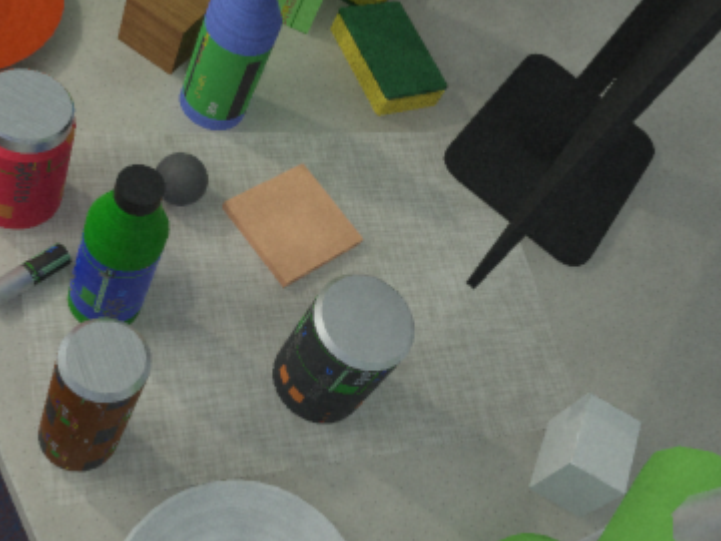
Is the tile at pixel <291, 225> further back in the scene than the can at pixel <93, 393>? Yes
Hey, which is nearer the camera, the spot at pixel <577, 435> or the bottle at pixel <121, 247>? The bottle at pixel <121, 247>
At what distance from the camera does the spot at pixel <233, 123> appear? 33.1 inches
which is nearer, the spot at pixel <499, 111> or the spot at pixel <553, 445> The spot at pixel <553, 445>
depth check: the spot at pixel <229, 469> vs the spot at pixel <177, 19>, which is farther The spot at pixel <177, 19>
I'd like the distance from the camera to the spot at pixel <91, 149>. 31.0 inches
